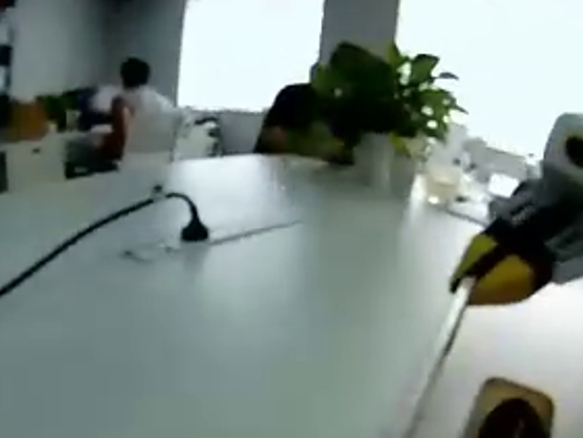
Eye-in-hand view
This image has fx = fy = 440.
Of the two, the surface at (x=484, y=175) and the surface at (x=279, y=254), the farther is the surface at (x=484, y=175).
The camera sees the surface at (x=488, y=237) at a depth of 276 mm.
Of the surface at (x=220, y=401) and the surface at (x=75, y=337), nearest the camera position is the surface at (x=220, y=401).
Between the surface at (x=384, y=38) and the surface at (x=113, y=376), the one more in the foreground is the surface at (x=113, y=376).
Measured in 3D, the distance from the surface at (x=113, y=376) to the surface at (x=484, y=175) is 1624 mm.
